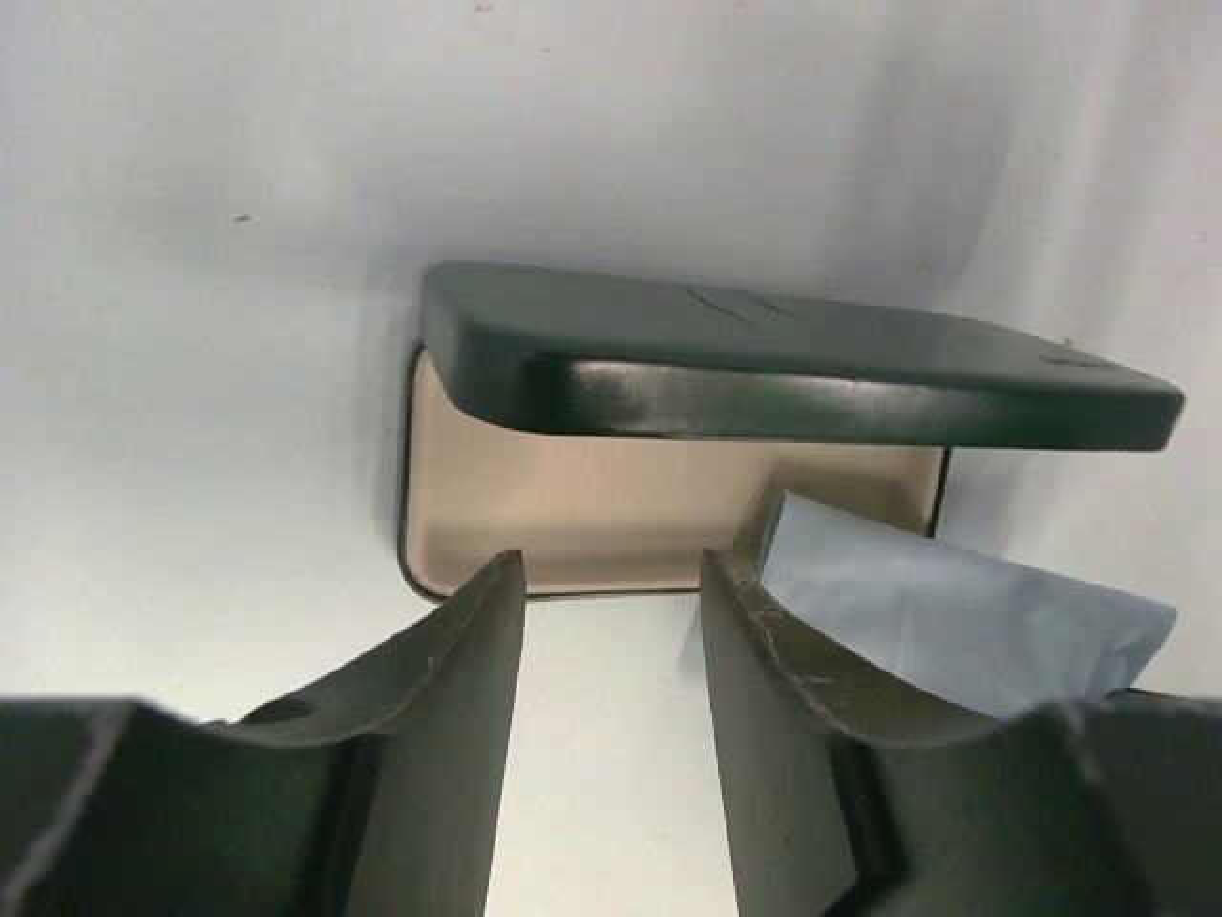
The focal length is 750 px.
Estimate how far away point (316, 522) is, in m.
0.182
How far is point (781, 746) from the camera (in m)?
0.079
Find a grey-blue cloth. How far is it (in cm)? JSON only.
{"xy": [995, 635], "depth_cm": 22.6}
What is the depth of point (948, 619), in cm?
22.5
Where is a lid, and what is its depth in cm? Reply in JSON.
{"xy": [537, 348], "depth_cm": 10.7}
